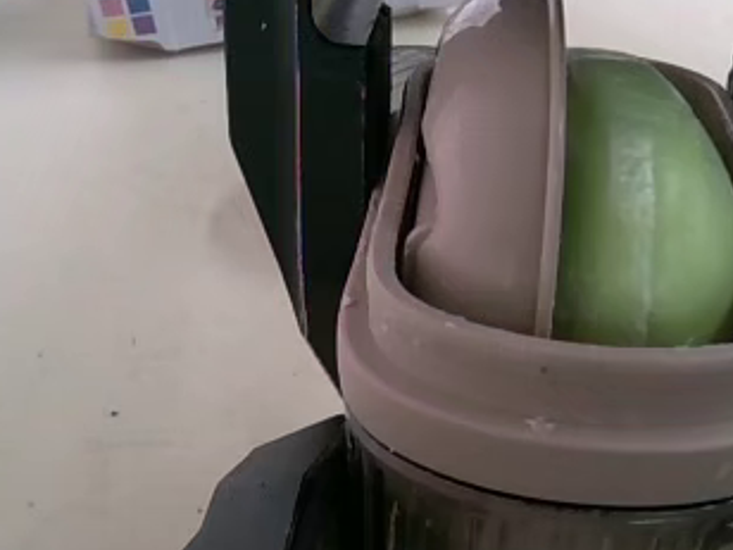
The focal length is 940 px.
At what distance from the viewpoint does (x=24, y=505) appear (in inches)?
6.30

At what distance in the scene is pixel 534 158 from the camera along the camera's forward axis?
0.071 metres

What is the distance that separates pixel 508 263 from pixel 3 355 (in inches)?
5.76

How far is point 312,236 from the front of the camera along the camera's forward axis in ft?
0.323

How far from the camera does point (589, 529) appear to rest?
2.63 inches

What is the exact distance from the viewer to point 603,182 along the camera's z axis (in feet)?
0.231

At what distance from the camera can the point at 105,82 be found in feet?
0.925

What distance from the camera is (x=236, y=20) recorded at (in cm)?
9.6

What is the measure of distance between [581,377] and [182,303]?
0.475 ft

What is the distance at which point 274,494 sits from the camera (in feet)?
0.249

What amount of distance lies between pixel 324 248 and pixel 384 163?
0.036ft

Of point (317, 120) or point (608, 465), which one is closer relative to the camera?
point (608, 465)

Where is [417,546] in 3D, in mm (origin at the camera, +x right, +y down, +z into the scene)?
(4, 22, 74)

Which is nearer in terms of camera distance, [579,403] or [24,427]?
[579,403]

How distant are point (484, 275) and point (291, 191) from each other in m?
0.034

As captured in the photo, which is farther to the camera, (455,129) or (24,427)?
(24,427)

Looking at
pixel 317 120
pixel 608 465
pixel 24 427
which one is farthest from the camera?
pixel 24 427

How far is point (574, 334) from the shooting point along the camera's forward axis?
68 mm

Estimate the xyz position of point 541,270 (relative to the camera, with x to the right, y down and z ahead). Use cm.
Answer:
(1.3, 0.0, 6.8)

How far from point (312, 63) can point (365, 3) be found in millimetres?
15

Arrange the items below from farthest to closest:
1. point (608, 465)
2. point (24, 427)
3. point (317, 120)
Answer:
point (24, 427) > point (317, 120) > point (608, 465)

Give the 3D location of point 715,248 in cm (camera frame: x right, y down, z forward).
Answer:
(2.9, -0.2, 7.3)

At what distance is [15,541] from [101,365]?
0.041 metres
